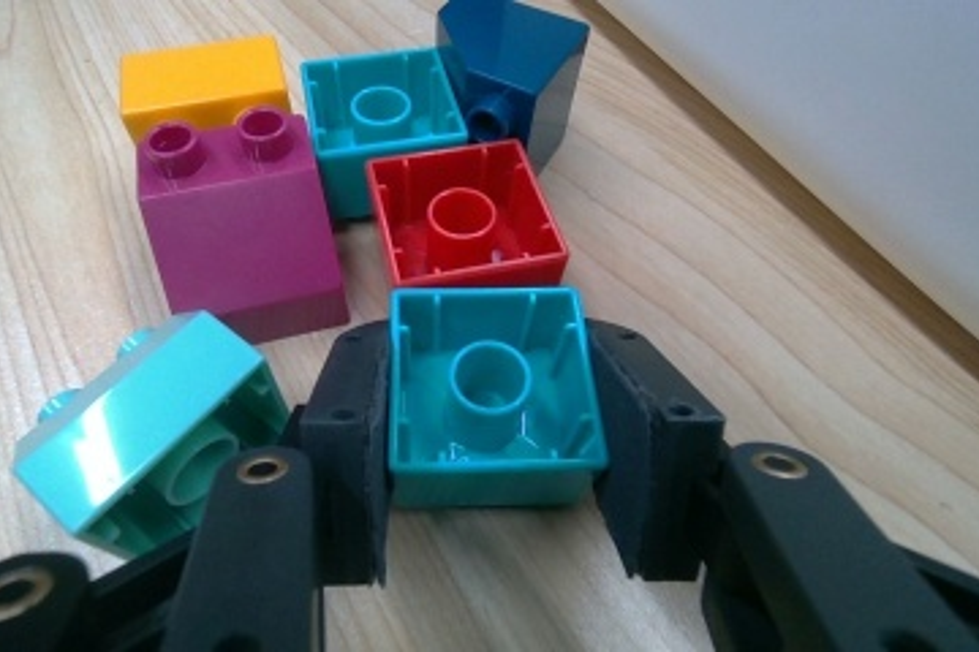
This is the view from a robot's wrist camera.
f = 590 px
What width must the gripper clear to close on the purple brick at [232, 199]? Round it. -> 3 cm.
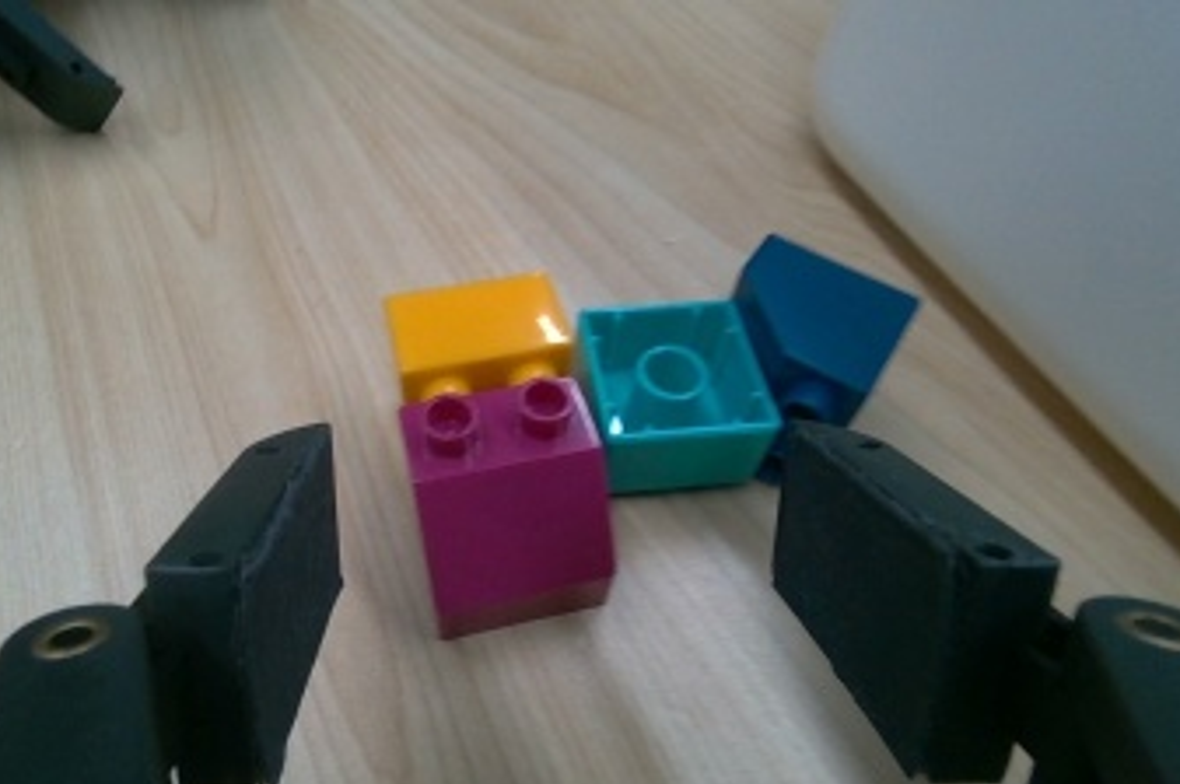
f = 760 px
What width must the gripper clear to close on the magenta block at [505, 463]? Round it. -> 3 cm.
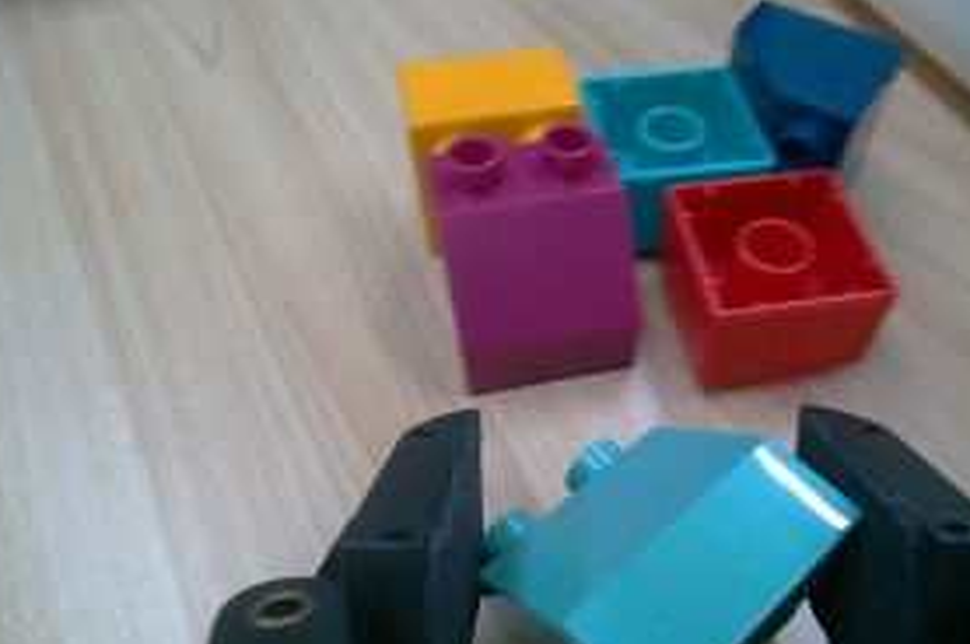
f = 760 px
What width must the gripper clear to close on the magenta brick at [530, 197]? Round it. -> 3 cm.
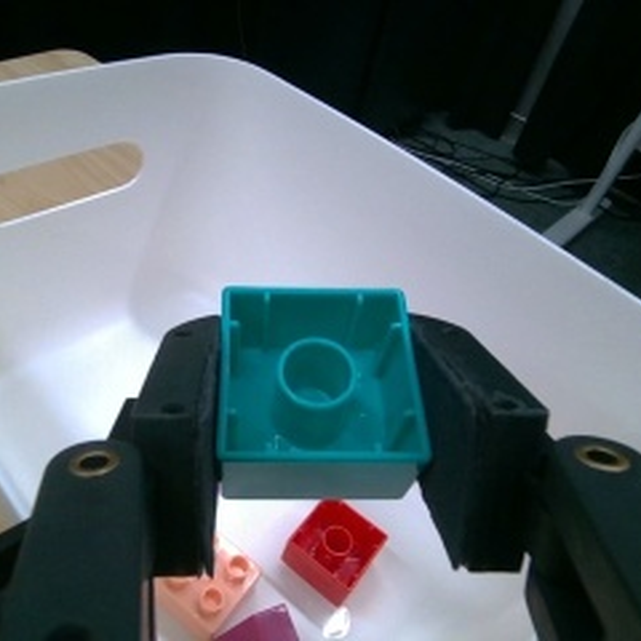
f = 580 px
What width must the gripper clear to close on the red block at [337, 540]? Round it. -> 3 cm.
